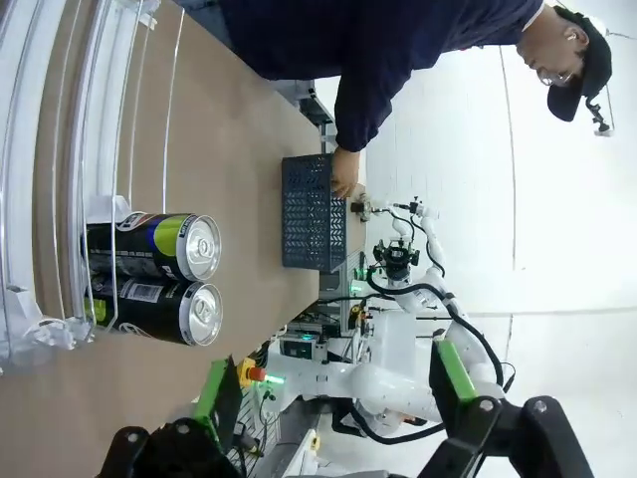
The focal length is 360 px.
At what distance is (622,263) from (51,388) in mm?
4840

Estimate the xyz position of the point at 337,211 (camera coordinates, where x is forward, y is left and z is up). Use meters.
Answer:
(0.907, -0.046, 0.083)

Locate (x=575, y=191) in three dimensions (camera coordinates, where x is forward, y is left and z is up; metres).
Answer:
(3.445, -2.981, 0.617)

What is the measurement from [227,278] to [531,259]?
389.5cm

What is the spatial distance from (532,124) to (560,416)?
15.042ft

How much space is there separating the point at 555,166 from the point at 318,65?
13.118 ft

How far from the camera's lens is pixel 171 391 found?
0.458 meters

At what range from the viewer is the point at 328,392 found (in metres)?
1.006

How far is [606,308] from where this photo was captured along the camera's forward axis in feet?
10.628

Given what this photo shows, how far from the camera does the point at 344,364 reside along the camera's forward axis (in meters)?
1.033

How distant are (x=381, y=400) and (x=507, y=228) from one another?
3.427 metres

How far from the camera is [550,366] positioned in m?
3.408

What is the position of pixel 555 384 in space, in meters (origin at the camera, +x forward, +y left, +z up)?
(3.362, -2.752, -1.633)

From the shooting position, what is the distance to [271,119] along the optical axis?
0.792 meters

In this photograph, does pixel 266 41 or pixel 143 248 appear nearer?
pixel 143 248

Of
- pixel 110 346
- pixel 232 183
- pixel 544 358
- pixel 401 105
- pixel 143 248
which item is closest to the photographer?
pixel 143 248

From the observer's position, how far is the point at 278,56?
0.682m

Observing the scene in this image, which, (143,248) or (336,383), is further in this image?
(336,383)

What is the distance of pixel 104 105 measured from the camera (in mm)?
321

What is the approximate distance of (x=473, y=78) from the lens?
3.886 m

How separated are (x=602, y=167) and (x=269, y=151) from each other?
438.7cm

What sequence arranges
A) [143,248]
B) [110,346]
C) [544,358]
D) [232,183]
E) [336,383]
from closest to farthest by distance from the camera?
1. [143,248]
2. [110,346]
3. [232,183]
4. [336,383]
5. [544,358]

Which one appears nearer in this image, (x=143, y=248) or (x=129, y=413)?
(x=143, y=248)
